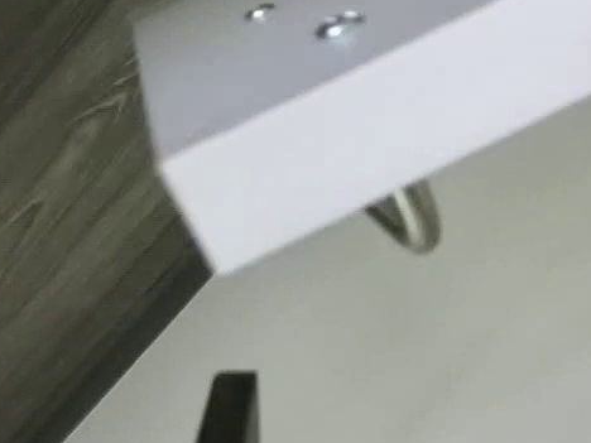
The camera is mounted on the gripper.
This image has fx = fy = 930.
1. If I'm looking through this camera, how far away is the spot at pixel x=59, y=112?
105.6 cm
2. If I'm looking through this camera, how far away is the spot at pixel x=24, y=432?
117.4 cm
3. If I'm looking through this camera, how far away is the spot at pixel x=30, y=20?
101.6 cm
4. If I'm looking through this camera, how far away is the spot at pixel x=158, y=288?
114.8 cm
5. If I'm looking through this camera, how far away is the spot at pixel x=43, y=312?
112.8 cm
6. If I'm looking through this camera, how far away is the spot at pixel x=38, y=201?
108.1 cm
